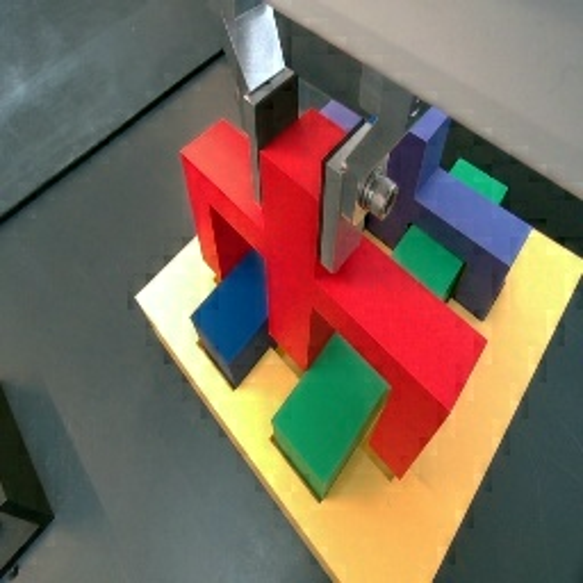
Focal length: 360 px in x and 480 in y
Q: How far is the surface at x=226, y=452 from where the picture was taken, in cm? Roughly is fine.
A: 26 centimetres
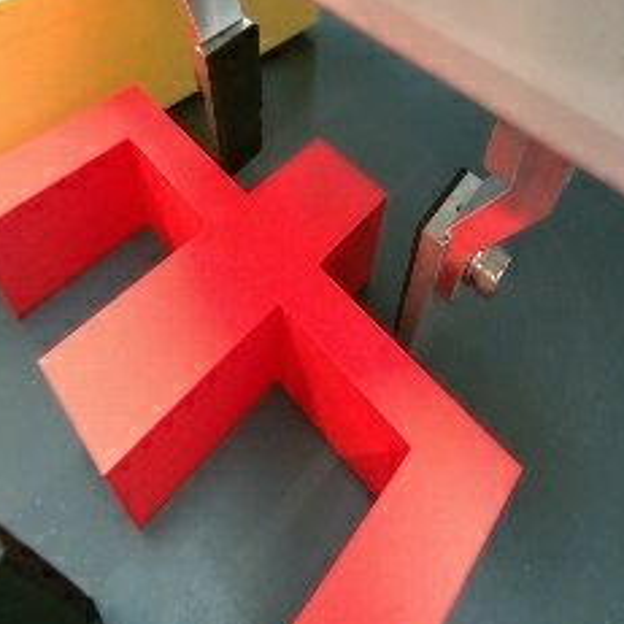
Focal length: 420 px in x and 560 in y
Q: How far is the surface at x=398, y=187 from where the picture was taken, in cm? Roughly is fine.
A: 18 centimetres
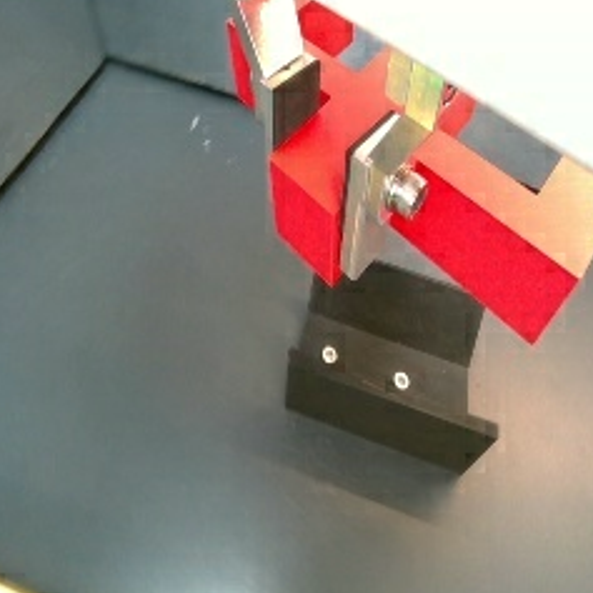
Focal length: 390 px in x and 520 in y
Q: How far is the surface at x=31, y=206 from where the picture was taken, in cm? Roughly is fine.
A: 33 centimetres
